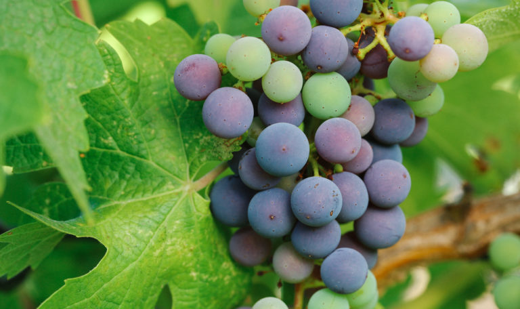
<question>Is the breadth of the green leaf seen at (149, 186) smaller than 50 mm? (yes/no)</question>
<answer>no</answer>
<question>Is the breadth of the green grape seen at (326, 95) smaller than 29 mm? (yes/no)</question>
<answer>yes</answer>
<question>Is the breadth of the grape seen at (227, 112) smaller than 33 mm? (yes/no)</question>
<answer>yes</answer>
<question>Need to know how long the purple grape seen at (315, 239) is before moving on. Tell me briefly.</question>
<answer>The span of the purple grape seen at (315, 239) along its longest direction is 13 mm.</answer>
